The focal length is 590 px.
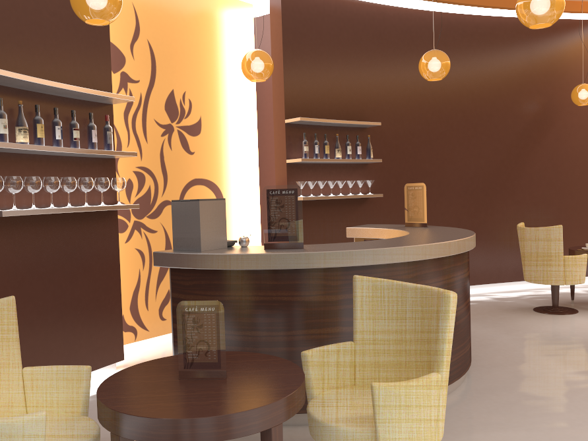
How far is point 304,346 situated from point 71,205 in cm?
214

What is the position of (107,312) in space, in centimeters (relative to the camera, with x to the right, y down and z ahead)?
(-152, 75, 478)

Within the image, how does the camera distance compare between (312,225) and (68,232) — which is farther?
(312,225)

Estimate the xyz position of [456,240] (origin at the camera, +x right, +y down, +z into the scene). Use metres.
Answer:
(1.12, 0.14, 4.04)

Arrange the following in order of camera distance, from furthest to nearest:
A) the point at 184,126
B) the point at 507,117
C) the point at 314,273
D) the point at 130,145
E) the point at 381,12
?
the point at 507,117, the point at 381,12, the point at 184,126, the point at 130,145, the point at 314,273

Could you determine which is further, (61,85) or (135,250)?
(135,250)

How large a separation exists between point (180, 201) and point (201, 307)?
1.52 metres

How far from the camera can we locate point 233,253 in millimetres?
3614

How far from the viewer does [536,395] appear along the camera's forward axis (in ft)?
13.4

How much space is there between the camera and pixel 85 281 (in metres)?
4.58

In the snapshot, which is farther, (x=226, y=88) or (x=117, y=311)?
(x=226, y=88)

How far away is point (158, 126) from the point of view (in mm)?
6131

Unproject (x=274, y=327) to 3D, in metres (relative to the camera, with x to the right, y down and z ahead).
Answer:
(-0.12, 0.67, 3.63)

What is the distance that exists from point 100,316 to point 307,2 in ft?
13.8

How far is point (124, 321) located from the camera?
5.83 meters

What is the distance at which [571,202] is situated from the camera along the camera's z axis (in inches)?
332

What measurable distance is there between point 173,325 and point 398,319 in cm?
164

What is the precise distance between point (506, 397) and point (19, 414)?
307 cm

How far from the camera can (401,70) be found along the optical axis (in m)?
7.53

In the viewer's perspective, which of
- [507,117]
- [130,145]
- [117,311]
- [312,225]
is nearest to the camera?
[117,311]

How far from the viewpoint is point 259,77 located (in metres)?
5.27

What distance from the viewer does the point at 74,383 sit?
2.75 m

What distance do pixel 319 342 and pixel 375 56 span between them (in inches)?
186
